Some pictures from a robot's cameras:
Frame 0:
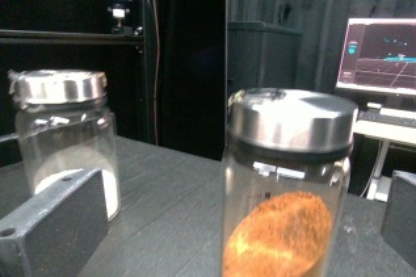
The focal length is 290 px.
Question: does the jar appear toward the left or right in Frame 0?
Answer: Left.

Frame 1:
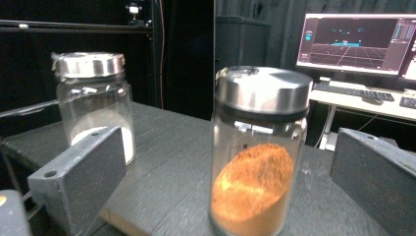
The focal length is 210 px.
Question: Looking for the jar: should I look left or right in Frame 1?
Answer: Left.

